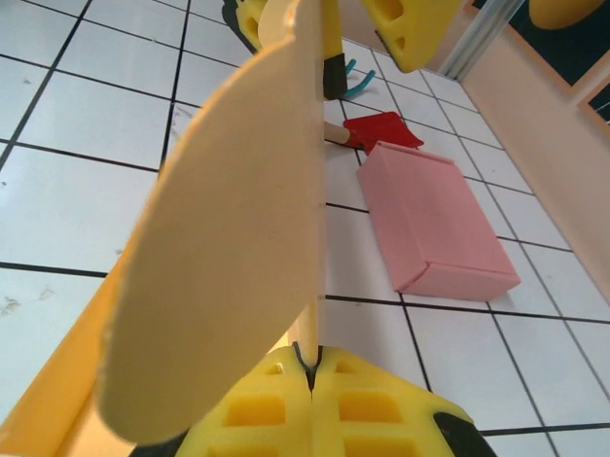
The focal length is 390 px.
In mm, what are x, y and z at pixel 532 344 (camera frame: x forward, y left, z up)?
(349, -209, -107)

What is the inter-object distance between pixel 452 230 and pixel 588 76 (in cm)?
41.4

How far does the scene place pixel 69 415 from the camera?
0.17m

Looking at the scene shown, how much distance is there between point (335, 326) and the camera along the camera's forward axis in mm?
276

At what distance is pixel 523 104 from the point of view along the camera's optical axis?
0.64 metres

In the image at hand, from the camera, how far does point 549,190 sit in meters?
0.57

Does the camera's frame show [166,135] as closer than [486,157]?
Yes

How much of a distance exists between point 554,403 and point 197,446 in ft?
1.17

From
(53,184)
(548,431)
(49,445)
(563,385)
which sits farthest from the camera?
(563,385)

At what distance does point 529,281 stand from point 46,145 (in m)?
0.47

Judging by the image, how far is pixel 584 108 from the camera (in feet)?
1.79

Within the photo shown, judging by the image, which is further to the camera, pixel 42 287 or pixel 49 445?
pixel 42 287

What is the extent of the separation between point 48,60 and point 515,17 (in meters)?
0.74

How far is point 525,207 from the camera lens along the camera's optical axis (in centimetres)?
51.5

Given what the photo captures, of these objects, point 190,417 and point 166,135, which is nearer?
point 190,417

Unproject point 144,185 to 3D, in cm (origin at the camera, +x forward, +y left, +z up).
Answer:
(29.0, 12.1, 3.3)

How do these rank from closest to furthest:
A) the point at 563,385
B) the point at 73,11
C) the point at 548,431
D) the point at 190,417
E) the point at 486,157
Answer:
the point at 190,417
the point at 548,431
the point at 563,385
the point at 73,11
the point at 486,157

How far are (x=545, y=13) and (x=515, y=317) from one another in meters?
0.55

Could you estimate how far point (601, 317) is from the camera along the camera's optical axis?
0.42 meters

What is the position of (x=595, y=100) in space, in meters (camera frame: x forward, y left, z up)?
(0.534, -0.406, 0.178)

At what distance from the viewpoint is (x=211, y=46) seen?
459 mm

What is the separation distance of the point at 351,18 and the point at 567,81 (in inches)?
14.19

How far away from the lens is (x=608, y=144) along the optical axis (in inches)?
20.04
